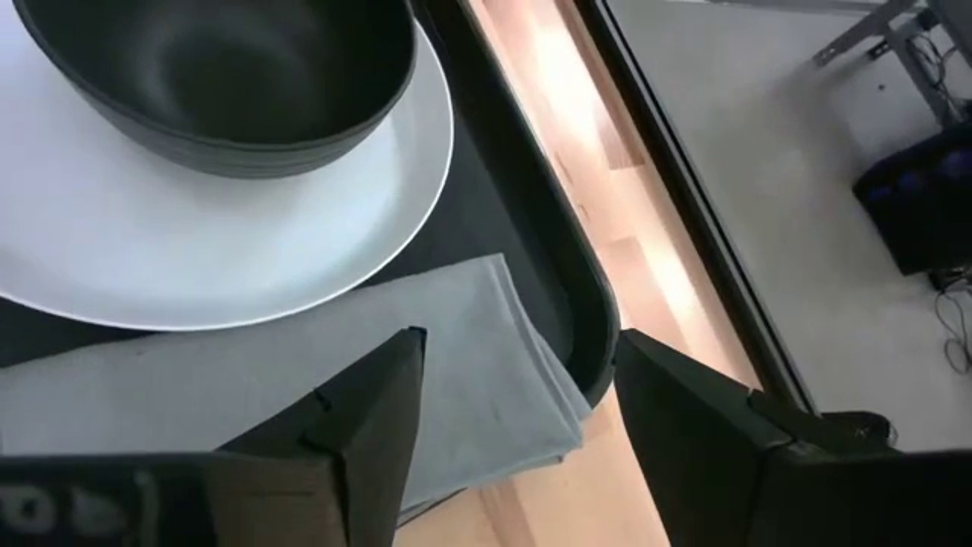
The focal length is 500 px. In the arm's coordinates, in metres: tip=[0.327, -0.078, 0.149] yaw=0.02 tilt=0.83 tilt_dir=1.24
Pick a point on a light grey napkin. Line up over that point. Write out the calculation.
Light grey napkin: pixel (167, 392)
Going straight down, the gripper lands at: (393, 427)
Gap right in the image ~ -0.098 m
Gap up in the image ~ 0.008 m
Image right, in the arm's axes = (cos(yaw), sin(yaw)) = (cos(0.02), sin(0.02)) = (1.000, 0.020)
Image up, in the arm's axes = (-sin(yaw), cos(yaw)) = (-0.020, 1.000)
Move = gap right * image right + gap up * image up = -0.098 * (1.000, 0.020) + 0.008 * (-0.020, 1.000) = (-0.098, 0.006) m
New position = tip + move = (0.327, -0.078) + (-0.098, 0.006) = (0.229, -0.072) m
Length of the move = sqrt((-0.098)**2 + 0.006**2) = 0.098 m
Lined up before moving (within 0.02 m)? 0.098 >= 0.02, so no
